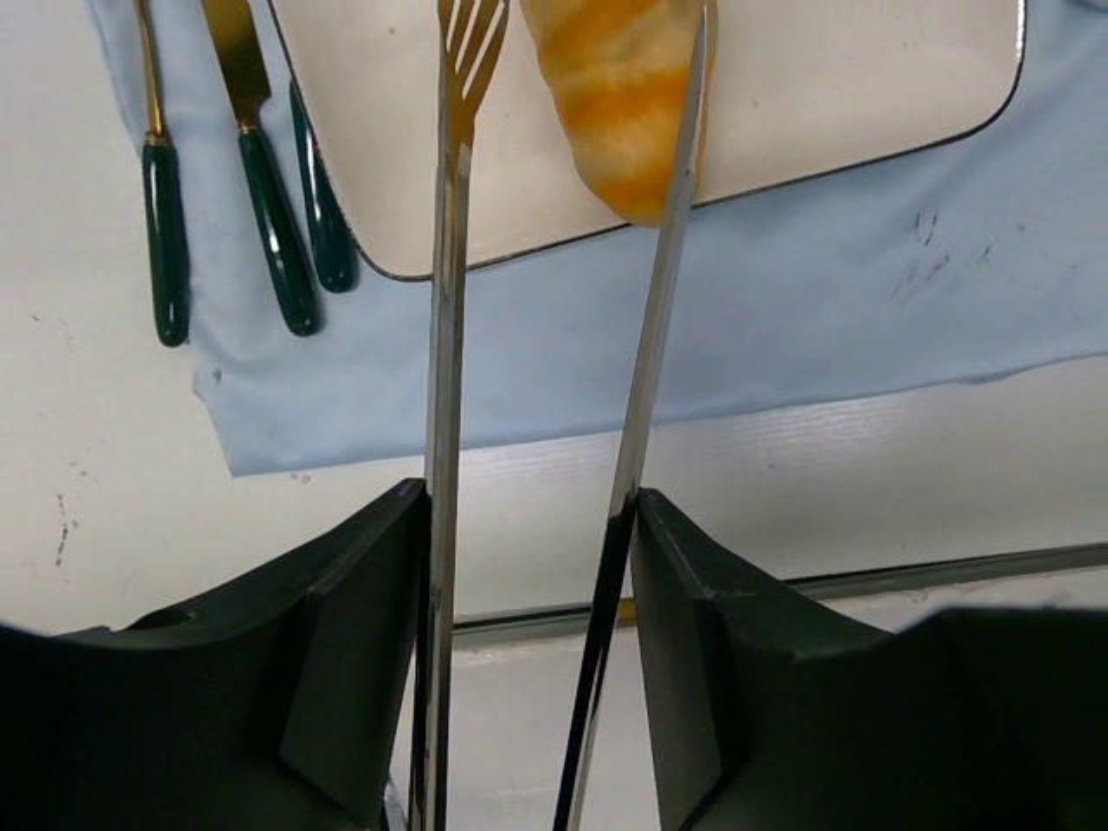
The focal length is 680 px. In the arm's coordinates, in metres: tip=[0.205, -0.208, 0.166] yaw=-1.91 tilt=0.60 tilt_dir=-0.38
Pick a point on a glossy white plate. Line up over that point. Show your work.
Glossy white plate: at (828, 85)
Going straight down, the gripper lands at: (532, 364)
Gap right in the image ≈ 0.109 m
Gap up in the image ≈ 0.108 m
Image right, in the arm's axes = (cos(yaw), sin(yaw)) = (cos(-1.91), sin(-1.91)) = (-0.333, -0.943)
Image up, in the arm's axes = (-sin(yaw), cos(yaw)) = (0.943, -0.333)
Move = gap right × image right + gap up × image up = 0.109 × (-0.333, -0.943) + 0.108 × (0.943, -0.333) = (0.066, -0.139) m
Target = tip + move = (0.205, -0.208) + (0.066, -0.139) = (0.271, -0.347) m
Length of the move = √(0.066² + (-0.139)²) = 0.154 m
Already lined up (within 0.02 m)? 0.154 ≥ 0.02, so no
